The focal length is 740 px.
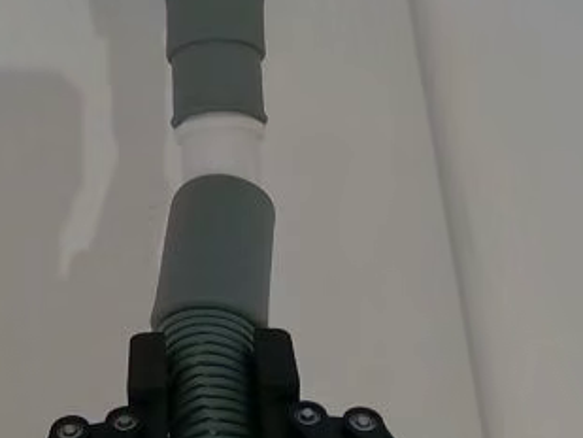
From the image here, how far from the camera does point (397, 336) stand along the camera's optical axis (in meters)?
0.360

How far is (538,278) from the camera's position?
1.387 ft

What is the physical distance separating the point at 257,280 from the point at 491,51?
31.4 centimetres

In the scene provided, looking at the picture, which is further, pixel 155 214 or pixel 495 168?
pixel 495 168

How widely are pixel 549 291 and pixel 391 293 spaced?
0.107 meters

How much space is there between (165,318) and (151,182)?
142 millimetres

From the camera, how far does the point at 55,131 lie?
0.278 m

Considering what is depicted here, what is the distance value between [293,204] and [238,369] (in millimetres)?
187

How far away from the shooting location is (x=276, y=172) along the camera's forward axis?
0.339 meters

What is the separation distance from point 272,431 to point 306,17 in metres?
0.264

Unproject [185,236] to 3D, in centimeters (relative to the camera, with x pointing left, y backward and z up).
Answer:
(2.5, -17.2, -0.4)

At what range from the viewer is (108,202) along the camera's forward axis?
0.936ft

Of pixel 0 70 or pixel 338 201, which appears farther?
pixel 338 201

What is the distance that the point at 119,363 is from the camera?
0.273 m

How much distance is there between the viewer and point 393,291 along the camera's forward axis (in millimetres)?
366

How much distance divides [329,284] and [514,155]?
15.3cm

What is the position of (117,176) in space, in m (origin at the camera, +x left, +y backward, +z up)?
(0.069, -0.290, 0.017)

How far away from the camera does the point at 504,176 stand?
430 mm

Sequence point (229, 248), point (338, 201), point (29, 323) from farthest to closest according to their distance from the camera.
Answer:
point (338, 201) → point (29, 323) → point (229, 248)

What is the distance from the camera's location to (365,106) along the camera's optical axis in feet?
1.253

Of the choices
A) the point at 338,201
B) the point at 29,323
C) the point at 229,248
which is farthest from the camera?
the point at 338,201

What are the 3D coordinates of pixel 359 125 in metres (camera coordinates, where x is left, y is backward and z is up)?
(-0.032, -0.377, 0.045)
